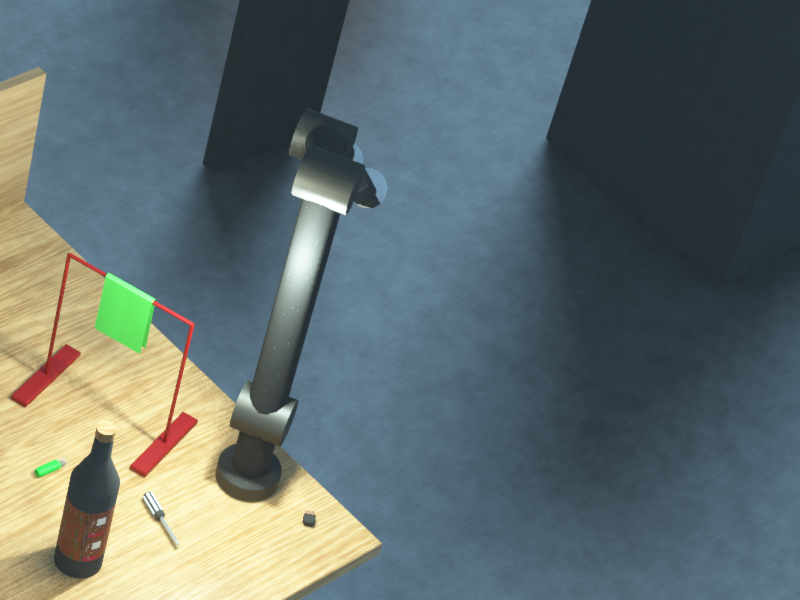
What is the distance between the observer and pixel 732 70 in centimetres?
620.5

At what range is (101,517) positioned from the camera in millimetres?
4526

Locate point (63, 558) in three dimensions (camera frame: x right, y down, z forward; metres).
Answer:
(-0.519, 0.399, 4.596)

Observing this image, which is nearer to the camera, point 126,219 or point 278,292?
point 278,292

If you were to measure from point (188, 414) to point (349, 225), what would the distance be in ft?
4.939

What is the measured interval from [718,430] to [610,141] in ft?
2.518

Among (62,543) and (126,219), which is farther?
(126,219)

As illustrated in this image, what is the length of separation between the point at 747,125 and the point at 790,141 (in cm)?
9.5

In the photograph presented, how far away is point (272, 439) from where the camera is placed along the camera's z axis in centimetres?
471.6

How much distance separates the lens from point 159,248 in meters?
6.169

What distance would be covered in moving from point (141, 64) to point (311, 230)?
2.213m

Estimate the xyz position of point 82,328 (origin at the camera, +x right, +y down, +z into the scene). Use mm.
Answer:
(-534, 48, 5012)

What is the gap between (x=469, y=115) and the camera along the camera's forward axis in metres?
6.707

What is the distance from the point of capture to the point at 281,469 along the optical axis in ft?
15.853

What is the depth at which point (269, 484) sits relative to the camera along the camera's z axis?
15.744 feet

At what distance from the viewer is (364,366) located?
604.7 centimetres

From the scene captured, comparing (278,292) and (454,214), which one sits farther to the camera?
(454,214)

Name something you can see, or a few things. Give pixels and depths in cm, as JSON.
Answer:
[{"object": "bottle", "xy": [89, 508], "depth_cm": 450.6}]
